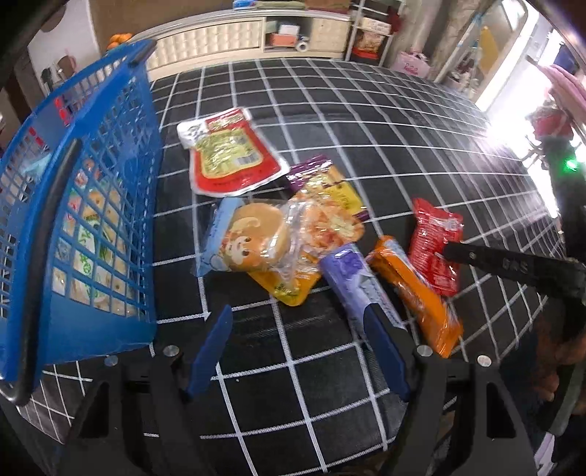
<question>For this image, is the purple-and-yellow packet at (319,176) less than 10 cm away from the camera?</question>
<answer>Nope</answer>
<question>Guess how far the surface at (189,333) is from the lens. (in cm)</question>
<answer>About 14.2 cm</answer>
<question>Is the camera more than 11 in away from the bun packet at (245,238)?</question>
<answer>Nope</answer>
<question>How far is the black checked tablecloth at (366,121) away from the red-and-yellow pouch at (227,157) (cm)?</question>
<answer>About 19.2 cm</answer>
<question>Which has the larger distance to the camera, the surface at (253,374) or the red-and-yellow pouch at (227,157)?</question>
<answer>The red-and-yellow pouch at (227,157)</answer>
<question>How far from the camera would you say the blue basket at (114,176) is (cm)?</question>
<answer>About 9.7 cm</answer>
